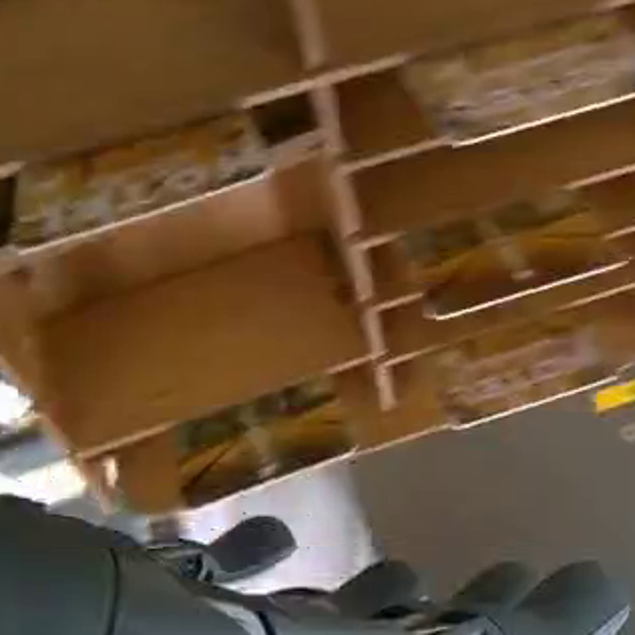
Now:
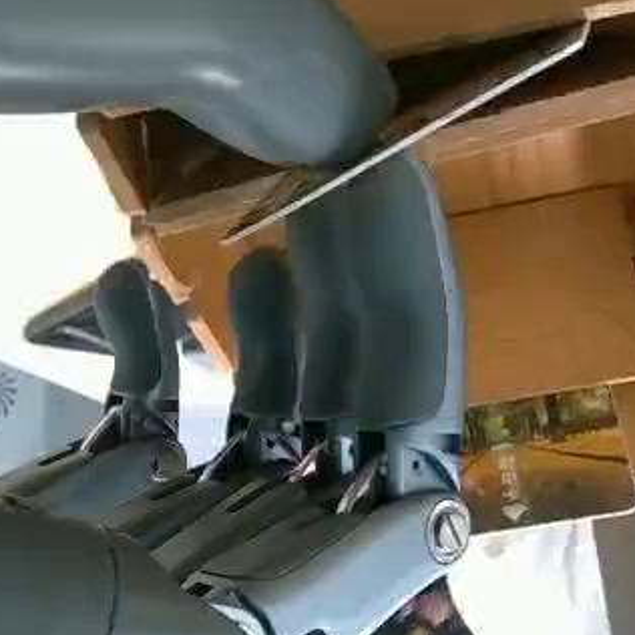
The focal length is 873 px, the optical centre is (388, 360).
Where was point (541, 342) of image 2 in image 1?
[274, 351]
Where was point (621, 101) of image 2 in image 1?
[281, 157]
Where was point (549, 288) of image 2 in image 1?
[274, 311]
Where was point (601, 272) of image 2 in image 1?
[311, 294]
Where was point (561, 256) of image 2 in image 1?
[280, 287]
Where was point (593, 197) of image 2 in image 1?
[298, 242]
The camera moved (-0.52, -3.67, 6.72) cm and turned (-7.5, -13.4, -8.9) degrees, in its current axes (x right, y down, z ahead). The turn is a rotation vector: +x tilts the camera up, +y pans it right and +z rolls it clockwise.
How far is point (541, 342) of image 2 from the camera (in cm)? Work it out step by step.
In image 1: (274, 351)
Lens distortion: small
Without the rotation = (274, 351) rotated by (7.5, 13.4, 8.9) degrees = (490, 234)
Shift in y = 234 - 342 = -108 px
Pixels from centre = 234 - 360 = -126 px
Depth = (focal length * move down - pixels from centre * move ahead) / shift = (873 * (-3.67) - (-126) * 6.72) / (-108) = (-3203.91 - (-846.72)) / (-108) = -2357.19 / (-108) = 21.8 cm
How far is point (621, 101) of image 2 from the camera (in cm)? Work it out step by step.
In image 1: (281, 157)
Lens distortion: small
Without the rotation = (281, 157) rotated by (7.5, 13.4, 8.9) degrees = (529, 32)
Shift in x = 529 - 621 = -92 px
Pixels from centre = 529 - 388 = 141 px
Depth = (focal length * move right - pixels from centre * move ahead) / shift = (873 * (-0.52) - 141 * 6.72) / (-92) = (-453.96 - 947.52) / (-92) = -1401.48 / (-92) = 15.2 cm
